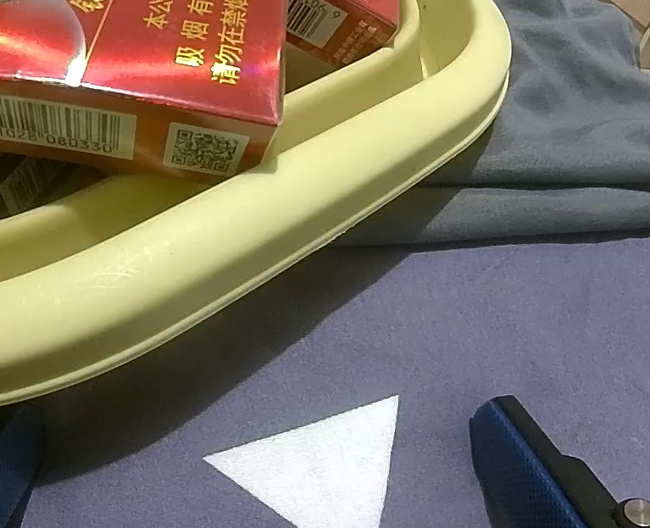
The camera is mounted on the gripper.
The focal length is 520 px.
Operator: farther from camera: the red pack at column 83, row 39 or the spot at pixel column 586, row 211?
Robot: The spot at pixel column 586, row 211.
Operator: Which sits further from the lens, the white triangle at column 320, row 471 or the spot at pixel column 486, row 313?
Robot: The spot at pixel column 486, row 313.
Operator: Kindly provide the distance between the spot at pixel column 97, row 349 and the red pack at column 83, row 39.
Robot: 4.8 cm.
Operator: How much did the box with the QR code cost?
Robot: I can't tell what the box cost from the photo.
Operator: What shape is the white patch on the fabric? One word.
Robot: Triangle
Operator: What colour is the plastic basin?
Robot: The plastic basin is pale yellow.
